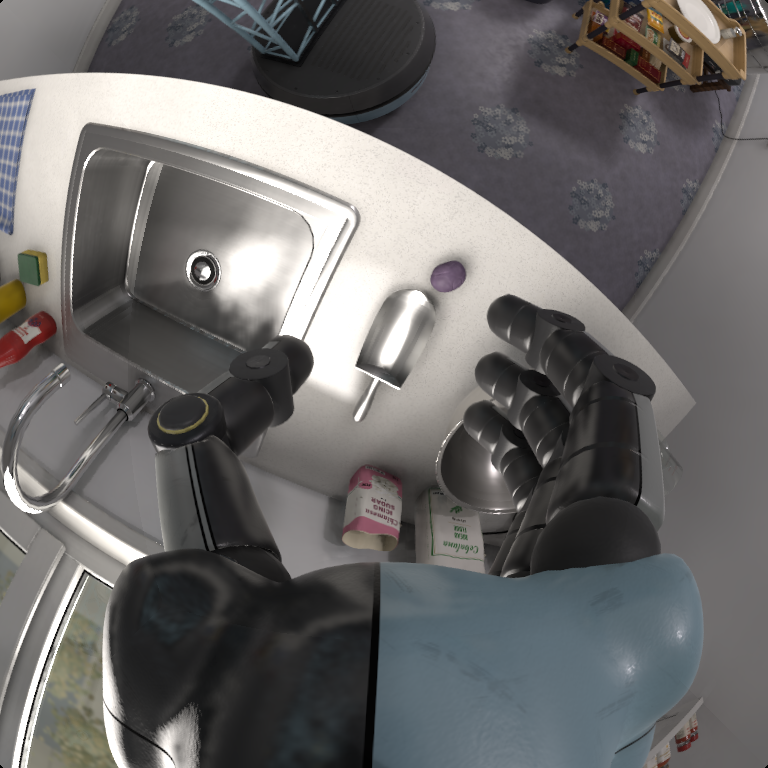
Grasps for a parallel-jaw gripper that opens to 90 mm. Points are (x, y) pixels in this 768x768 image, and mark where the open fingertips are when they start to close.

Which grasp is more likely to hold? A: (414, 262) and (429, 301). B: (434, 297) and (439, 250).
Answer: B

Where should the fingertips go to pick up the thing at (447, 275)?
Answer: [[440, 253], [452, 294]]

